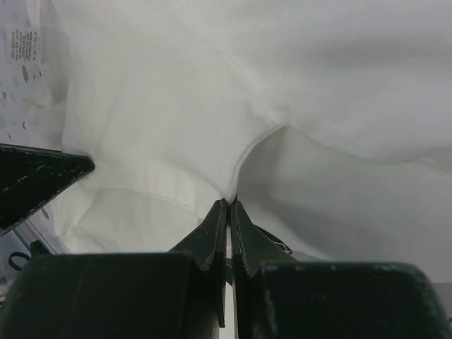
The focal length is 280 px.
lateral delta fingertips to the small tag at column 22, row 38
Reply in plain English.
Around 15.2 centimeters to the left.
depth from camera for the small tag at column 22, row 38
Reply in plain English.
Roughly 20.2 centimeters from the viewpoint.
